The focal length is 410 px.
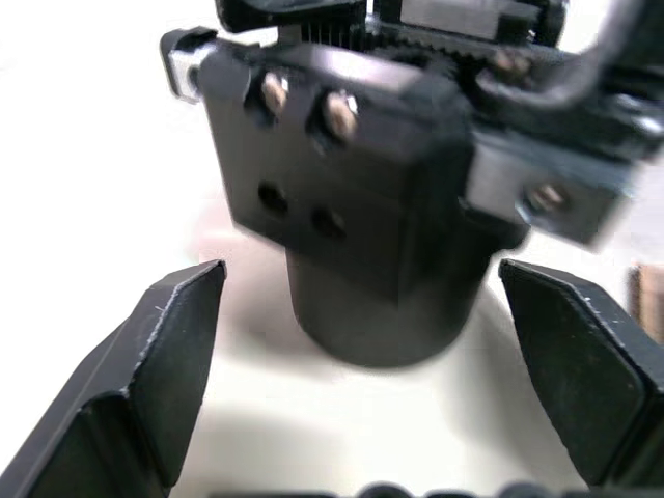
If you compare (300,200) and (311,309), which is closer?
(300,200)

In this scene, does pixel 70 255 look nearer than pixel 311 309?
No

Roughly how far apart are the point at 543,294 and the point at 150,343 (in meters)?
0.072

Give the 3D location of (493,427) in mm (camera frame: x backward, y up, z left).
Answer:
(-84, -38, -34)

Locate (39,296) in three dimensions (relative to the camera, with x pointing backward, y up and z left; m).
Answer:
(-0.108, -0.014, 0.078)

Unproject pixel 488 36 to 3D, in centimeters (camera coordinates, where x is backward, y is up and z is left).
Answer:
(-6.5, 3.3, -2.5)

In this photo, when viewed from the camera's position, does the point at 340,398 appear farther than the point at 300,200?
Yes

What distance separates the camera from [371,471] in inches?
3.10

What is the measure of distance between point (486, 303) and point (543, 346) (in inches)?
1.05

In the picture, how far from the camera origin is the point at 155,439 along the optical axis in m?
0.062

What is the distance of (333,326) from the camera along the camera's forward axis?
0.292ft

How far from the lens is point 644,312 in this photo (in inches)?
3.87

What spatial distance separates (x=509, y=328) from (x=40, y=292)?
12.3 cm

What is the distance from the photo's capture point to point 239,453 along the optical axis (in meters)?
0.080

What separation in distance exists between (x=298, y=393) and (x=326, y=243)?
44mm

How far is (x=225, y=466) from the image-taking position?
0.256 feet

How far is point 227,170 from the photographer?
0.063m

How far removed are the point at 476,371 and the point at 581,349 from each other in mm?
29

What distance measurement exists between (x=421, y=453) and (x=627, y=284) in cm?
7.4

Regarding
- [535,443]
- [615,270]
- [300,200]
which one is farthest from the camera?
[615,270]

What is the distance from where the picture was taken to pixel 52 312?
104 mm

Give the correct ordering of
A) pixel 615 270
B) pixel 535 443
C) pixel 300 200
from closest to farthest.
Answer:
pixel 300 200
pixel 535 443
pixel 615 270

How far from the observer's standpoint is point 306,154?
5.5 cm
